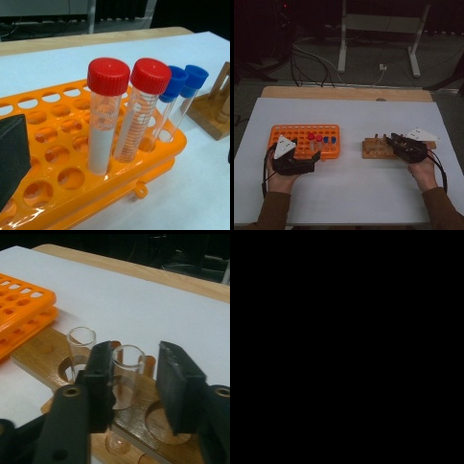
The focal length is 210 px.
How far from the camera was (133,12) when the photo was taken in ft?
8.123

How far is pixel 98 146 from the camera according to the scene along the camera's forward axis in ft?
0.396

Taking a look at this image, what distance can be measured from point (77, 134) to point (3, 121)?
0.096 m

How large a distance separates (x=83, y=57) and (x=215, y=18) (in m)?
1.052

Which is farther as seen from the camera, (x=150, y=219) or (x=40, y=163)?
(x=150, y=219)

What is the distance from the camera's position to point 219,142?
263mm

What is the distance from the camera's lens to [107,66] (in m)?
0.088

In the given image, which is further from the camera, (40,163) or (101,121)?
(40,163)

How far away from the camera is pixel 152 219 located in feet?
0.582

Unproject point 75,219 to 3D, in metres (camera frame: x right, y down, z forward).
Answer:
(-0.028, 0.075, 0.147)

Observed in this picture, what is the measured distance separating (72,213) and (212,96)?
0.253 meters

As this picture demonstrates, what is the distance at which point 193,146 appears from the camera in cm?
25.1

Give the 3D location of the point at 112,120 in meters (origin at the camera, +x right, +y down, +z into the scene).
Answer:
(-0.001, 0.003, 0.107)

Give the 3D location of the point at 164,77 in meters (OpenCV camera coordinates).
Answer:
(0.025, -0.019, 0.107)

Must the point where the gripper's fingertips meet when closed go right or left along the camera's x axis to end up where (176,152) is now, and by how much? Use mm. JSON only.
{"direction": "right", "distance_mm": 47}

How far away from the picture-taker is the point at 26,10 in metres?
1.518

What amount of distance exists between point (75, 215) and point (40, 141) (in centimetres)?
6.4

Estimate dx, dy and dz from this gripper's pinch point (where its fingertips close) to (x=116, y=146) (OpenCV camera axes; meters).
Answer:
(-0.005, 0.015, 0.040)

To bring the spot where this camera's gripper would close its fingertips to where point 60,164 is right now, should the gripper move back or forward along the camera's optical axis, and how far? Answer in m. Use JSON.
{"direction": "forward", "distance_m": 0.034}

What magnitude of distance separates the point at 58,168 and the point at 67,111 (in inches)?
2.52

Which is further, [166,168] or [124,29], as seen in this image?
[124,29]

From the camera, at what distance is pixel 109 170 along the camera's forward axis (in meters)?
0.150

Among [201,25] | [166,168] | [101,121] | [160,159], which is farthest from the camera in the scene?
[201,25]

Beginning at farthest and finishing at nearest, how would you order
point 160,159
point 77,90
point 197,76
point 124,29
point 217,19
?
point 124,29
point 217,19
point 77,90
point 160,159
point 197,76

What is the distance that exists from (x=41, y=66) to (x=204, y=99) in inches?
9.96

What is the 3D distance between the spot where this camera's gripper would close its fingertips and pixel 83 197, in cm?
5.8

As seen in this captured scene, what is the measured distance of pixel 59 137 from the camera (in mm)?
165
